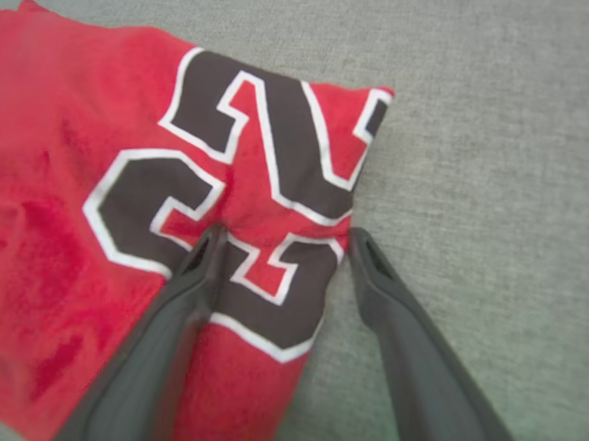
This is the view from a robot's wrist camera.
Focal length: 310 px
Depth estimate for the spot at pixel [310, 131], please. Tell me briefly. Somewhere near 0.084m.
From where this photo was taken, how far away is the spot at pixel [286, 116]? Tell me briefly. It's roughly 0.085m from the lens.
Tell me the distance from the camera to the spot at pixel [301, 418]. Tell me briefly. It's roughly 0.083m from the lens.
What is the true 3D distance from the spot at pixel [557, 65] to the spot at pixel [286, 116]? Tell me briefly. 0.104m
